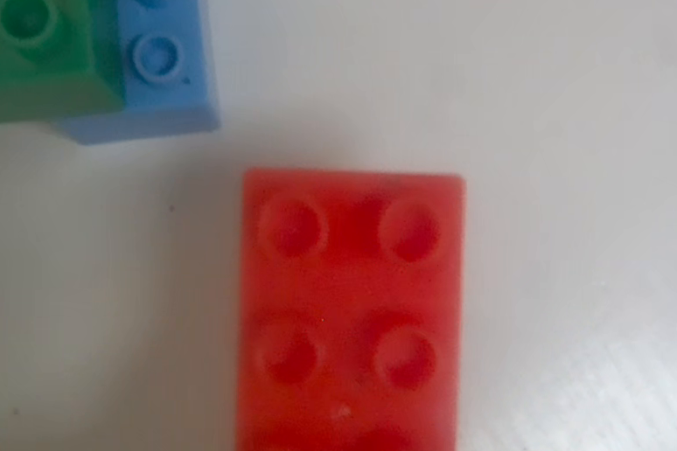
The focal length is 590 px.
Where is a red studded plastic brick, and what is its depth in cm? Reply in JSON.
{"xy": [352, 241], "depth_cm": 8.5}
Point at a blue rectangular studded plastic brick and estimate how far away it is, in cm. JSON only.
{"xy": [165, 70], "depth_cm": 11.4}
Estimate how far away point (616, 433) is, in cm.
13.2
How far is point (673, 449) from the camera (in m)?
0.133
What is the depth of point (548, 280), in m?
0.135
